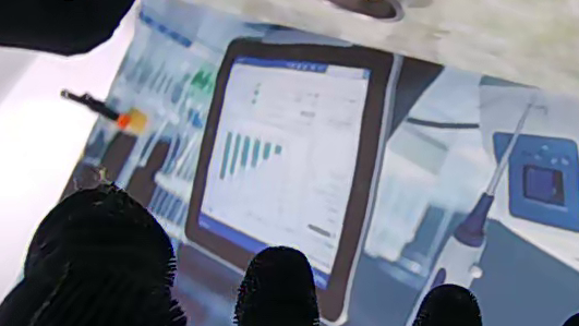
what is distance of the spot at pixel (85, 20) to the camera 453 mm
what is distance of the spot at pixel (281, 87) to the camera 932 mm
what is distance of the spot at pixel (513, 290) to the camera 587 mm
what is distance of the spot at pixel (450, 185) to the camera 682 mm
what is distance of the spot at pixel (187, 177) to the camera 1005 mm
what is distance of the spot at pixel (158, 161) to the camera 1064 mm
